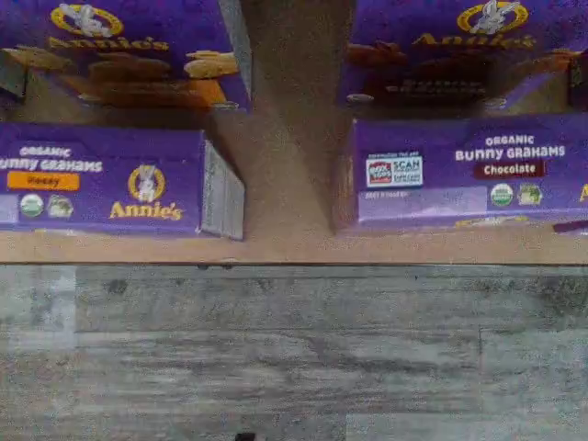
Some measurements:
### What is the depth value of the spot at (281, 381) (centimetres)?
It's about 51.0 centimetres away.

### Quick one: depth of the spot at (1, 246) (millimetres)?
It's about 447 millimetres away.

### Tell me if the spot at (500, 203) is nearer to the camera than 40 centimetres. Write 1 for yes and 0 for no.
1

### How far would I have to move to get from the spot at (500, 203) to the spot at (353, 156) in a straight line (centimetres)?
Estimated: 6.8 centimetres.

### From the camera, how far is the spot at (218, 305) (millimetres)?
Looks like 514 millimetres.

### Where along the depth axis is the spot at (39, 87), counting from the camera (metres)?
That's 0.454 metres.

